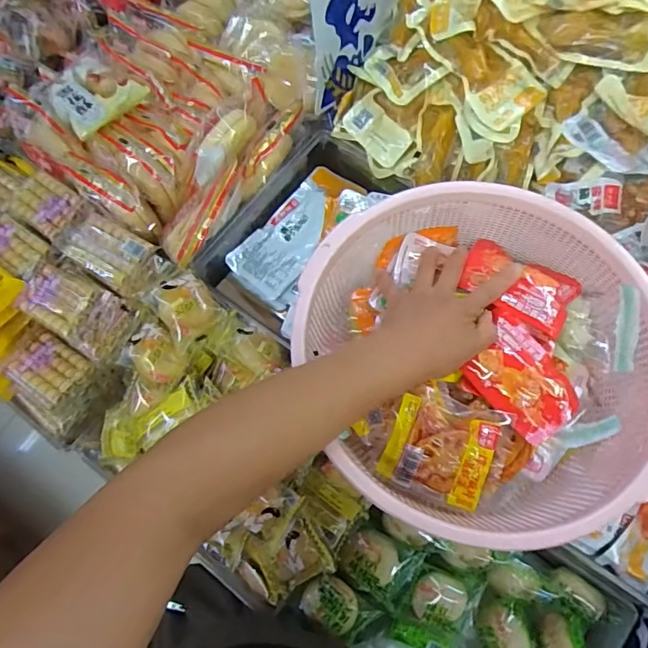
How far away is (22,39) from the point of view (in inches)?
25.21

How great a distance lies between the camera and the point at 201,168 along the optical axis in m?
0.50

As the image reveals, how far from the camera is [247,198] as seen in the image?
57.0cm

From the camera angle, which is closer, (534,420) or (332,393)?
(332,393)

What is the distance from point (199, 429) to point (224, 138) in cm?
33.1

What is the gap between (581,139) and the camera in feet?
1.67

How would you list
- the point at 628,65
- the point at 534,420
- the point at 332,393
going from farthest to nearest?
the point at 628,65 → the point at 534,420 → the point at 332,393

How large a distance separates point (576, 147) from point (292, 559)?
0.50 metres

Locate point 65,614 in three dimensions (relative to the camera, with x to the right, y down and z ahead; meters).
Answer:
(-0.112, 0.126, 0.212)

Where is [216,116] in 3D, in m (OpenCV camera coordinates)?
(-0.112, -0.217, 0.518)

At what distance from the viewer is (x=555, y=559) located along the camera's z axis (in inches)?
21.59

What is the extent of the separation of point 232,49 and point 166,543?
0.60 m

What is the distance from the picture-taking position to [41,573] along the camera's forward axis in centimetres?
22.6

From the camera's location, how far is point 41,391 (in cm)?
53.5

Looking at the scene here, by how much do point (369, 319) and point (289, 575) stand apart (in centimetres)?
27.4

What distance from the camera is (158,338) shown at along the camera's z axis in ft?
1.70

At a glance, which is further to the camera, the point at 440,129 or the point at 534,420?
the point at 440,129

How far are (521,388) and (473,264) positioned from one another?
0.13 metres

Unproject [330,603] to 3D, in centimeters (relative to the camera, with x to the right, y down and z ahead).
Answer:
(0.7, 29.0, 51.0)

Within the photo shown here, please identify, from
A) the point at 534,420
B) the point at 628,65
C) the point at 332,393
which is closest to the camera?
the point at 332,393

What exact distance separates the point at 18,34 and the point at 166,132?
0.29 meters

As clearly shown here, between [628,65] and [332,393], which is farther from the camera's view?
[628,65]

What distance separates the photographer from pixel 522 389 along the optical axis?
43.7cm
